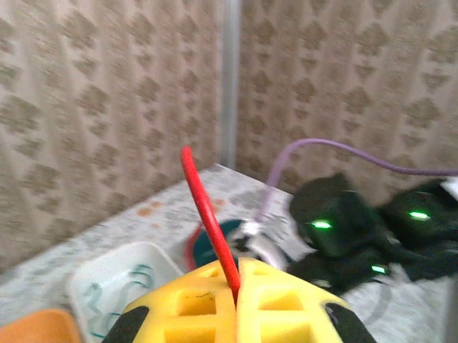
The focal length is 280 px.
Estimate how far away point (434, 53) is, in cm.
55.5
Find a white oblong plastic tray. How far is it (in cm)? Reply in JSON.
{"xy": [109, 281], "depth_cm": 52.8}
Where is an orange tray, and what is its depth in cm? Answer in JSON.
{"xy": [53, 325], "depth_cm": 42.3}
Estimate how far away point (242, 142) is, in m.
0.966
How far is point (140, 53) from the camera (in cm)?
64.6
